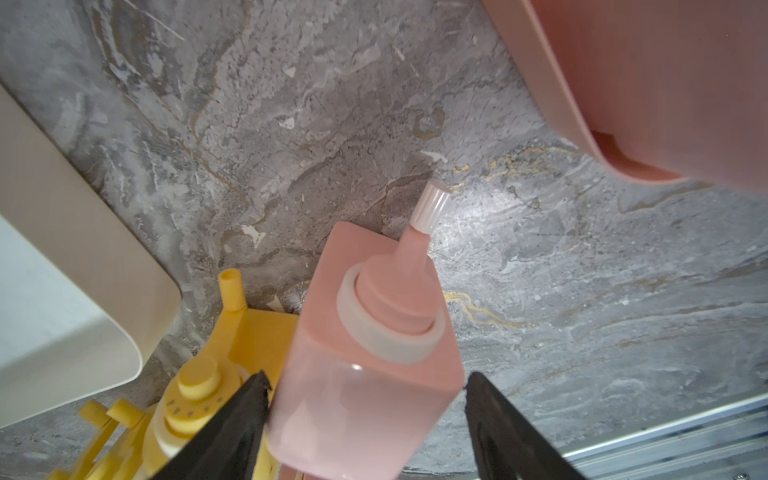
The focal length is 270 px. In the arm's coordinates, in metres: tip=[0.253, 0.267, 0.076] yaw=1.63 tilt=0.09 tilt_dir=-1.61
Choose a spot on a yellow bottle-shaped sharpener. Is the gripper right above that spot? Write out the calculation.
Yellow bottle-shaped sharpener: at (196, 390)
Where the gripper would land: (381, 276)
Offset right in the image ≈ -0.064 m
Offset up in the image ≈ -0.004 m
Image right, in the arm's axes = (cos(yaw), sin(yaw)) = (cos(1.63), sin(1.63)) = (-0.059, 0.998)
Image up, in the arm's axes = (-sin(yaw), cos(yaw)) = (-0.998, -0.059)
Move = offset right × image right + offset up × image up = -0.064 × (-0.059, 0.998) + (-0.004) × (-0.998, -0.059) = (0.008, -0.064) m
New position = tip + move = (0.253, 0.267) + (0.008, -0.064) = (0.261, 0.203) m
Length of the move = √(0.008² + (-0.064)²) = 0.064 m
Lined up (within 0.02 m)? 0.064 ≥ 0.02, so no
